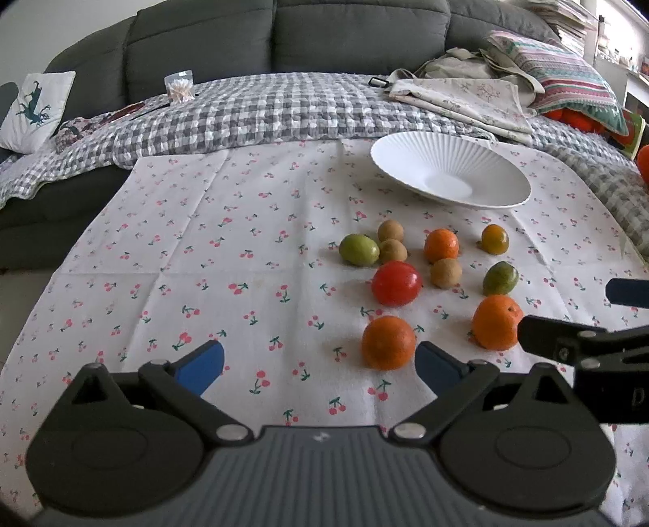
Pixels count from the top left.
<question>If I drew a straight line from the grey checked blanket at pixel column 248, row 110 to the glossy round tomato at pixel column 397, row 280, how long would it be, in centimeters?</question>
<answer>Approximately 42.4 cm</answer>
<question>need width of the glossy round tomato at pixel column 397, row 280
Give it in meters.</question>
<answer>Approximately 0.036 m</answer>
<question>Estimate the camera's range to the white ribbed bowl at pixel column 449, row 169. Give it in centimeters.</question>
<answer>Approximately 38.1 cm</answer>
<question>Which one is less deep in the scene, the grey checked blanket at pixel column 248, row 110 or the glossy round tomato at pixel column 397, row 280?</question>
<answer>The glossy round tomato</answer>
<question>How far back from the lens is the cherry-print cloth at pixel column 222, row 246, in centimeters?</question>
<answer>Approximately 29.7 cm</answer>
